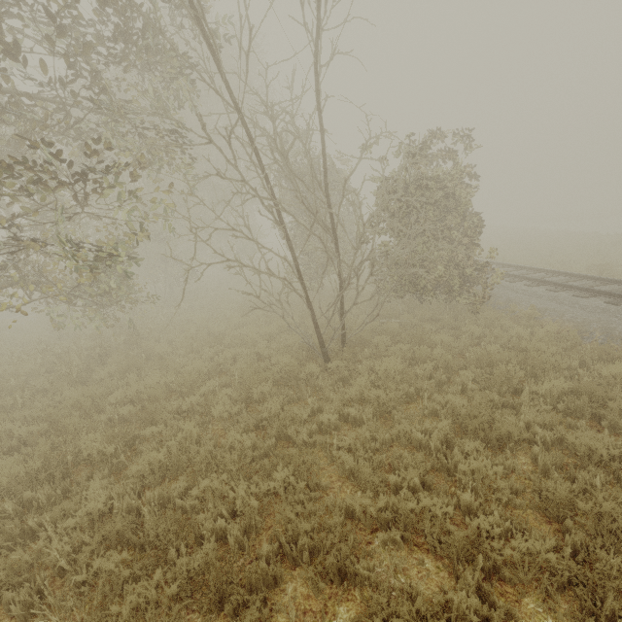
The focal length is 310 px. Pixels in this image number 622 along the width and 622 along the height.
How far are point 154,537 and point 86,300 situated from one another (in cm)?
800

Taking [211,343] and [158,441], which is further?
[211,343]

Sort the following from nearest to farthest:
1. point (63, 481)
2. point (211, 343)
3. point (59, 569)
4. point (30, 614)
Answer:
point (30, 614)
point (59, 569)
point (63, 481)
point (211, 343)

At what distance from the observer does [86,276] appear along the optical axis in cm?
551

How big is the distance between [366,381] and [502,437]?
2799 mm

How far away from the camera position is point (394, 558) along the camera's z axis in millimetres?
3480

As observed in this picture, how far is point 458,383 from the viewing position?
6258mm

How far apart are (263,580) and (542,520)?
341 centimetres

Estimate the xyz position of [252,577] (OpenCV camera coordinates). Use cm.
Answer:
(-63, 284, 331)

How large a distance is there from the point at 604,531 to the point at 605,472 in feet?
3.52

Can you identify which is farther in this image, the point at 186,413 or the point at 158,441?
the point at 186,413

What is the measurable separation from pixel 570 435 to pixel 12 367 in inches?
541

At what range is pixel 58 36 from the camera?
16.6 ft

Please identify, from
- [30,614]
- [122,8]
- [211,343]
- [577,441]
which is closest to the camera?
[30,614]

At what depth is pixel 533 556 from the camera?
10.0 ft

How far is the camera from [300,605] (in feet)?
10.6

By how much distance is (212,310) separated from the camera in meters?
14.9

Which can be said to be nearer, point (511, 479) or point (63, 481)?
point (511, 479)

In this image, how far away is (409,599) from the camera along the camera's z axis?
3109 mm

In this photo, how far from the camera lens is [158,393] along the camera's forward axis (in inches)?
280
